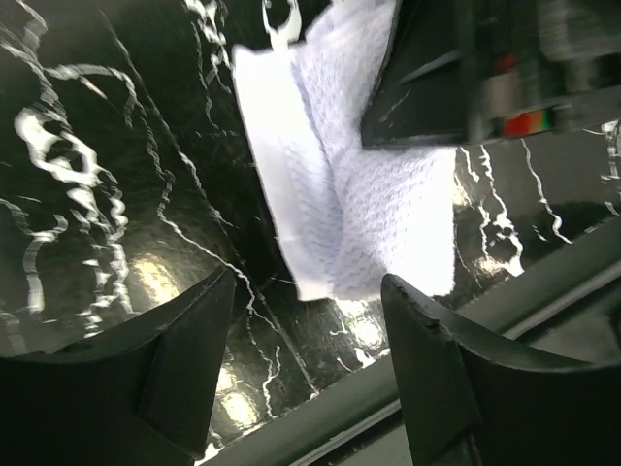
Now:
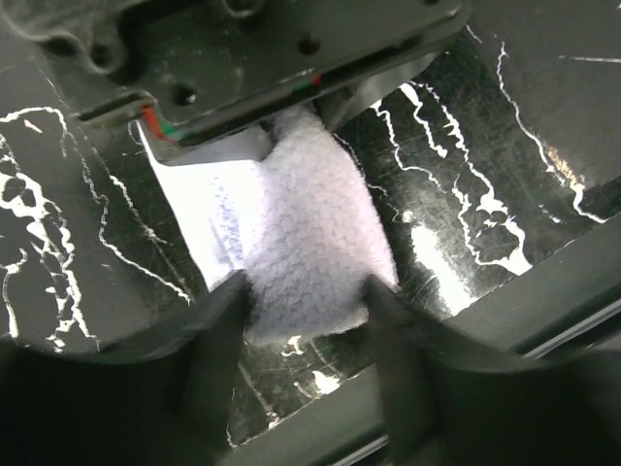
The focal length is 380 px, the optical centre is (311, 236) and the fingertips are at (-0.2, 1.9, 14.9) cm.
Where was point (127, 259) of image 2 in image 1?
[187, 238]
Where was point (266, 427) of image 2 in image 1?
[307, 398]
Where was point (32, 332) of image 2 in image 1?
[59, 307]
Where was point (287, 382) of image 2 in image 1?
[331, 358]
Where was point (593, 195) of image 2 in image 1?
[567, 222]
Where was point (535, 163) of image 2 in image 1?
[534, 195]
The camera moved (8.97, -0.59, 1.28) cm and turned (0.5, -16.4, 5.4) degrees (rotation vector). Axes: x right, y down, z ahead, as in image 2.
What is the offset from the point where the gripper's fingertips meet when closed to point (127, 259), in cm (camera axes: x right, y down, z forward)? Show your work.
Same point in image 1: (187, 238)
Lens distortion: small
Without the rotation = (187, 238) rotated by (-0.5, 16.4, -5.4) degrees = (301, 247)
Disparity in x = 301 - 127 = 174 px
Pixels from centre = 301 - 311 = -10 px
Depth = (focal length × move right - pixels from centre × move ahead) / disparity = (380 × 8.97 - (-10) × 1.28) / 174 = (3408.6 - (-12.8)) / 174 = 3421.4 / 174 = 19.7 cm
Right of the camera ≈ -9.7 cm
Down from the camera ≈ 1.2 cm
From the fingertips = (right, down, depth) - fingertips = (-9.7, 1.2, 19.7) - (-0.2, 1.9, 14.9) = (-9.5, -0.7, 4.8) cm
Between the fingers? no
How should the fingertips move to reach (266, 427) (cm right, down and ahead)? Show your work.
Same point in image 1: (307, 398)
Lens distortion: small
Without the rotation = (307, 398) rotated by (-0.5, 16.4, -5.4) degrees = (435, 404)
Disparity in x = 435 - 266 = 169 px
Pixels from centre = 435 - 311 = 124 px
Depth = (focal length × move right - pixels from centre × move ahead) / disparity = (380 × 8.97 - 124 × 1.28) / 169 = (3408.6 - 158.72) / 169 = 3249.88 / 169 = 19.2 cm
Right of the camera ≈ -2.3 cm
Down from the camera ≈ 9.8 cm
From the fingertips = (right, down, depth) - fingertips = (-2.3, 9.8, 19.2) - (-0.2, 1.9, 14.9) = (-2.1, 7.9, 4.3) cm
Between the fingers? no
